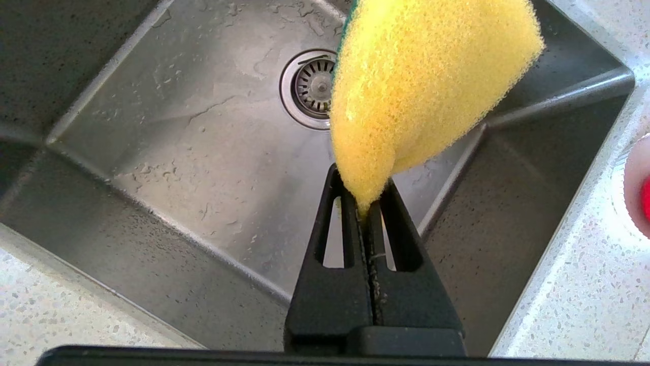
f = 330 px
What depth does the camera see the steel sink at (203, 153) at? Around 16.3in.
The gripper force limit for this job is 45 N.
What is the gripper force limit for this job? 45 N
What's the length of the vector from the spot at (428, 185) to the steel sink at (203, 153)? Around 11.7in.
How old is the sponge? I can't tell the sponge's age from a photo.
The spot at (7, 81) or the spot at (428, 185): which one is farther away from the camera? The spot at (428, 185).
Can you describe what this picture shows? A black gripper holds a yellow sponge over a wet metal sink with a round drain, set in a pale speckled countertop.
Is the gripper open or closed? The gripper is closed, with its fingers pinching something.
Judging by depth only, is the spot at (23, 189) nearer to the viewer than the spot at (127, 80)? Yes.
